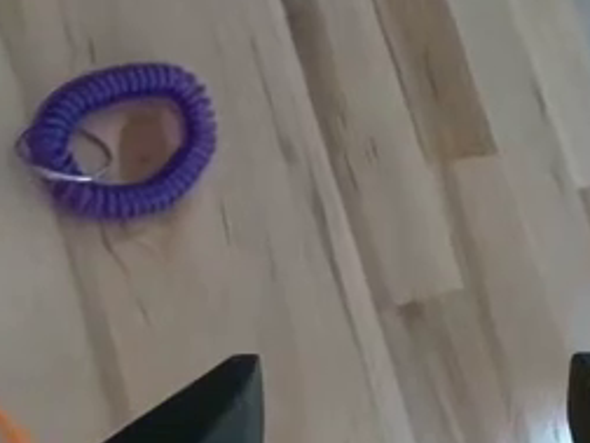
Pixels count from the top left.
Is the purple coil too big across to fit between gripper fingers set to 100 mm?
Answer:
No
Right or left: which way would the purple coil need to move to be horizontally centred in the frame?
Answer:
right
